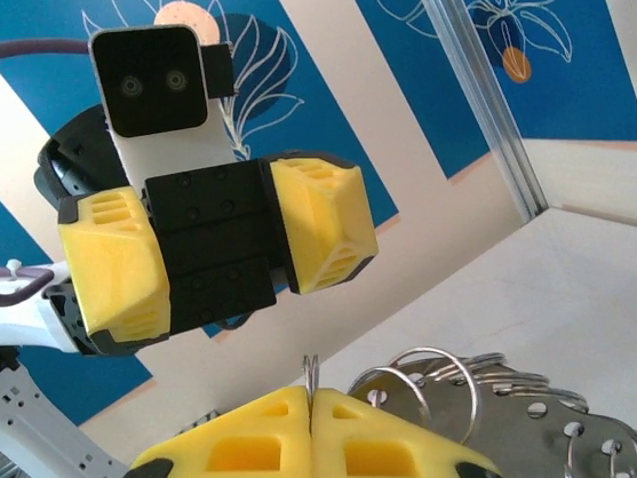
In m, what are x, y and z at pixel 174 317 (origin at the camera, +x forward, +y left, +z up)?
(0.189, 0.061, -0.033)

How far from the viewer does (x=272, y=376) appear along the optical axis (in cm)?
83.7

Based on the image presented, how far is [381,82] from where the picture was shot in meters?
0.769

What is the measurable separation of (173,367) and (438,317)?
18.53 inches

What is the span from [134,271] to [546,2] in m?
0.666

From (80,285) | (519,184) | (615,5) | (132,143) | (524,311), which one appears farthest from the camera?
(519,184)

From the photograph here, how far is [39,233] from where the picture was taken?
0.703 m

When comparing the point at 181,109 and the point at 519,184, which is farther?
the point at 519,184

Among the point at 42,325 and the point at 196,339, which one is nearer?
the point at 42,325

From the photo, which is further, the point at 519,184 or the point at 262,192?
the point at 519,184

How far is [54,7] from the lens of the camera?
2.106 ft

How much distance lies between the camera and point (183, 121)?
0.644 ft

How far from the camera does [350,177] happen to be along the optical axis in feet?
0.520

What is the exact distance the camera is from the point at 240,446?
0.231 feet

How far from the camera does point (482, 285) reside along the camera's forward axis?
28.85 inches

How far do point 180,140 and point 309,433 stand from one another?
160 millimetres

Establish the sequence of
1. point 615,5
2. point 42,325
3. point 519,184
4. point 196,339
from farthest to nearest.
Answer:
point 519,184 → point 196,339 → point 615,5 → point 42,325

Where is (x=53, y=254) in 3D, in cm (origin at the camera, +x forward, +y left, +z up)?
(71.3, 43.0, -2.5)

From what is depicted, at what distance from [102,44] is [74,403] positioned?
0.787 m

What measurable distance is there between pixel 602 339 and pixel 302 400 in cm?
55.6

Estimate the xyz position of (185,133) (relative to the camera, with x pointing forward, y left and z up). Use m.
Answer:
(0.199, 0.059, 0.047)

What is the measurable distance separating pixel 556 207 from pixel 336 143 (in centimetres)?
42.4

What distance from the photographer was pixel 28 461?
1.383 ft
